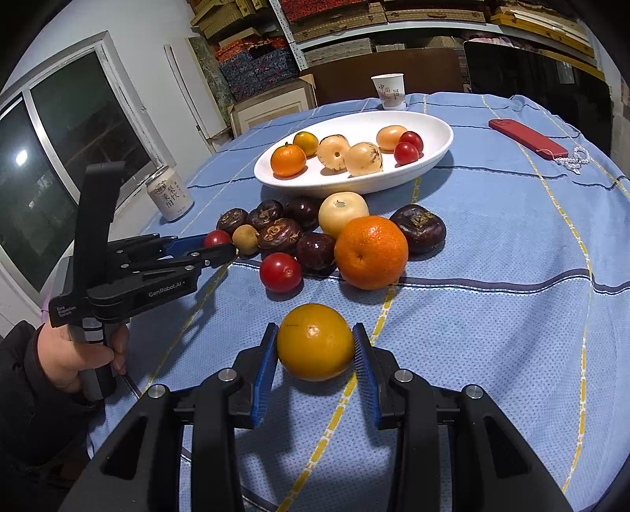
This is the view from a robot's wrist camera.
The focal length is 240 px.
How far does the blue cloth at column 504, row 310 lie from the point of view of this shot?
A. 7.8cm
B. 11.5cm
B. 11.5cm

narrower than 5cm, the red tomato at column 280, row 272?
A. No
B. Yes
B. Yes

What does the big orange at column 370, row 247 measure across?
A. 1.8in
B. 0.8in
A. 1.8in

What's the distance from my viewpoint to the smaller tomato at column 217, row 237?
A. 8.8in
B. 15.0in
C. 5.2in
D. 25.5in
A. 8.8in

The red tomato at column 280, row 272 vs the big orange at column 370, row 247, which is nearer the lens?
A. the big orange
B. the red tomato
A. the big orange

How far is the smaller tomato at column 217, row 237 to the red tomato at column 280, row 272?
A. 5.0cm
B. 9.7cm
B. 9.7cm

